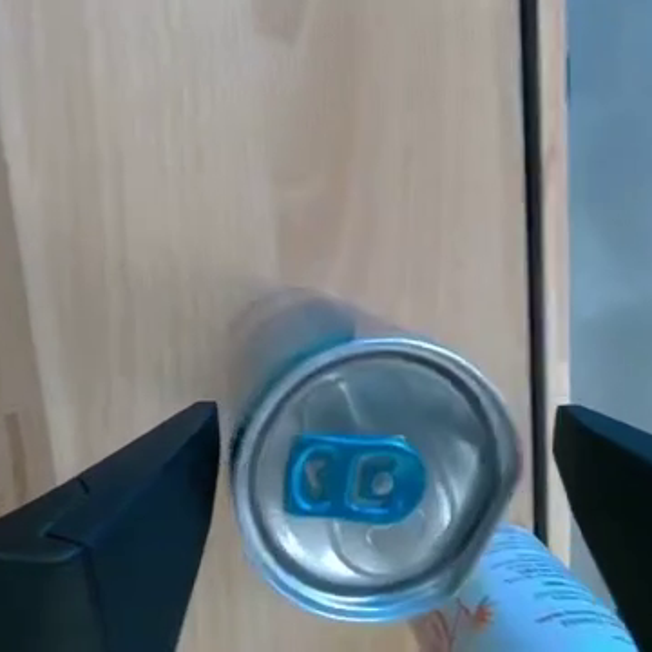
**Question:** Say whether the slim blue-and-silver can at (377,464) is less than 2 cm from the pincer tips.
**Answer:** Yes.

